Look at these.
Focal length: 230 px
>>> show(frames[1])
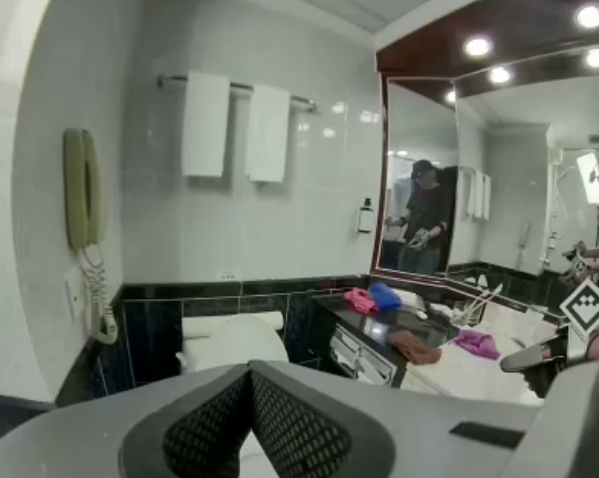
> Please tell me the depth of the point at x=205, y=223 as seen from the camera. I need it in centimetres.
approx. 79.0 cm
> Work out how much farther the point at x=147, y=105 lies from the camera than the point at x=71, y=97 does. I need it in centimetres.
approx. 38.3 cm
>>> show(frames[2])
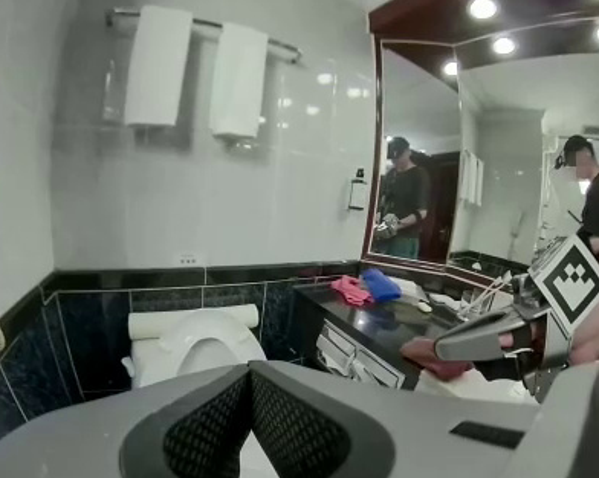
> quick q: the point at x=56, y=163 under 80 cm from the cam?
yes
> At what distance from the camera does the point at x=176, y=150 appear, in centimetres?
approx. 56.9 cm
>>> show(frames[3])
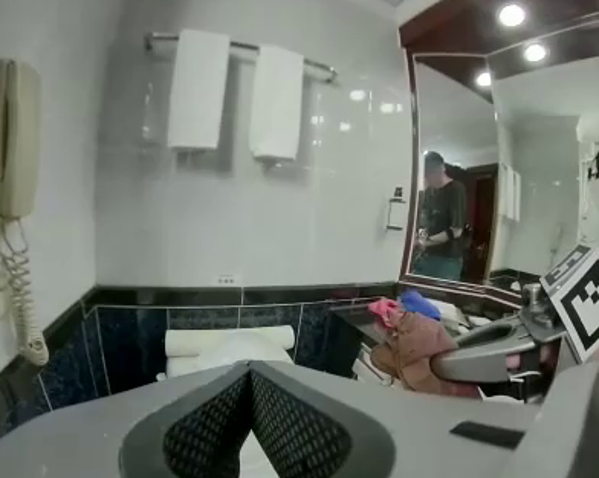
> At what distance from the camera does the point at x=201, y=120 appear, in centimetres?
approx. 50.6 cm
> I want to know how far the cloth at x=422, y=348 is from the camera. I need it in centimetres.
approx. 21.4 cm
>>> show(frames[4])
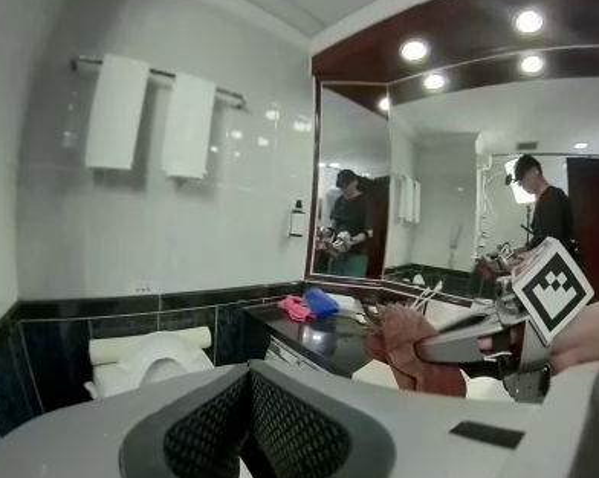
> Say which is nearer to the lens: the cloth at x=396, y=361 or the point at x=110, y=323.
the cloth at x=396, y=361
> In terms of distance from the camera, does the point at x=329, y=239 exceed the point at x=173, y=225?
yes
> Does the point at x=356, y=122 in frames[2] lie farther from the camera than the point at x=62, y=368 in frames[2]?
yes
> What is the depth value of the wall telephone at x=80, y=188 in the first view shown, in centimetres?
approx. 27.6 cm
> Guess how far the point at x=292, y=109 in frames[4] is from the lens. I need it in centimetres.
approx. 103.2 cm
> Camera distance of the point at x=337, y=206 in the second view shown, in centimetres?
approx. 94.1 cm
